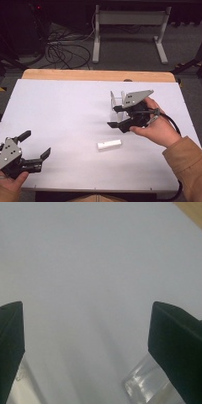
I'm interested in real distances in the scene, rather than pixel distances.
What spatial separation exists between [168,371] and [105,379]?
0.151 m

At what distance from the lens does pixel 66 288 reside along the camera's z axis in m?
0.288

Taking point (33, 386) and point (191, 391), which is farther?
point (33, 386)

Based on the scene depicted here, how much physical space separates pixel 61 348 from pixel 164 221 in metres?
0.296

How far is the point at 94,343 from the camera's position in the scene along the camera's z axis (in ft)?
0.829

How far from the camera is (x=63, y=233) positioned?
1.139 ft

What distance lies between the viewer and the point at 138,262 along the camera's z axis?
0.340 m

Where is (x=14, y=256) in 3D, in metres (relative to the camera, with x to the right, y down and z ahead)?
(-0.122, -0.066, 0.301)

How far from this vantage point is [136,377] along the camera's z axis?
23.9cm

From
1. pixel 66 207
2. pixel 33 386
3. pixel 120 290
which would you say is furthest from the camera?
pixel 66 207

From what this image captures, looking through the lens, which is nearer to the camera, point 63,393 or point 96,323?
point 63,393

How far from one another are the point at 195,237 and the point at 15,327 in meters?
0.383

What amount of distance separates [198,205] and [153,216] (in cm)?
14.3

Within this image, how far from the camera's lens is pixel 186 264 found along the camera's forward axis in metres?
0.356

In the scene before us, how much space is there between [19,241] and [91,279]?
4.87 inches

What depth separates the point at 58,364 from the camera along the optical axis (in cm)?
23.0

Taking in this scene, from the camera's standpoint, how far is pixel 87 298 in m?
0.285

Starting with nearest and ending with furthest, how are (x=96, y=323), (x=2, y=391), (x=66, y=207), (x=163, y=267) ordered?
(x=2, y=391) < (x=96, y=323) < (x=163, y=267) < (x=66, y=207)

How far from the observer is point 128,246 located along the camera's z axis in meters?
0.357

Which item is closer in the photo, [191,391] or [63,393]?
[191,391]

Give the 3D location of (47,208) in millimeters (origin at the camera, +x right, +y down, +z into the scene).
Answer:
(-92, -162, 375)

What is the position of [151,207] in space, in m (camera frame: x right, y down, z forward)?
(0.089, -0.173, 0.429)

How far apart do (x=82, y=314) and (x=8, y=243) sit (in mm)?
156
